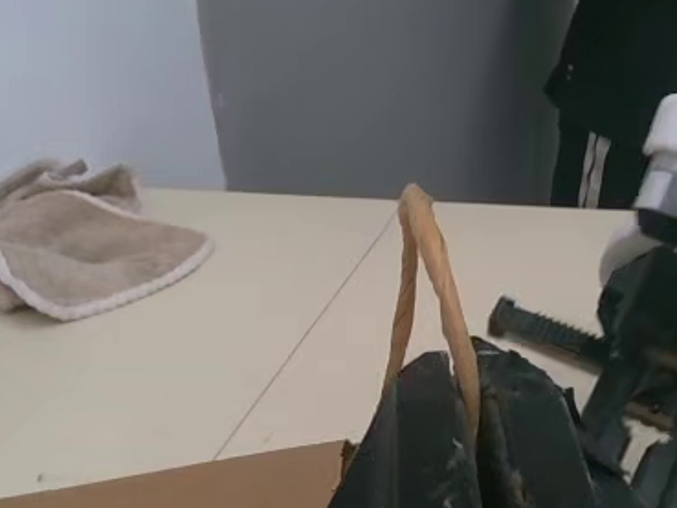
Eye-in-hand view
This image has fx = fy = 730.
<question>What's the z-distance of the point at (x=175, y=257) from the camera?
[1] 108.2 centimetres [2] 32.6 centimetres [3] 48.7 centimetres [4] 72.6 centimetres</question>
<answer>4</answer>
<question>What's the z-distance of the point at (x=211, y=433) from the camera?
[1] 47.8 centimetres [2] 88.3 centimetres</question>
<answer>1</answer>
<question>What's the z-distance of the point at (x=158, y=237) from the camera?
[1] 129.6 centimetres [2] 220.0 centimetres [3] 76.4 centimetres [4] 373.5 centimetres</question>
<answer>3</answer>
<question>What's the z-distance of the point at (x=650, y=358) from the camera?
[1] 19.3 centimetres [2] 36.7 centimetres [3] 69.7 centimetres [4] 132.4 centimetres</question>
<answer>1</answer>
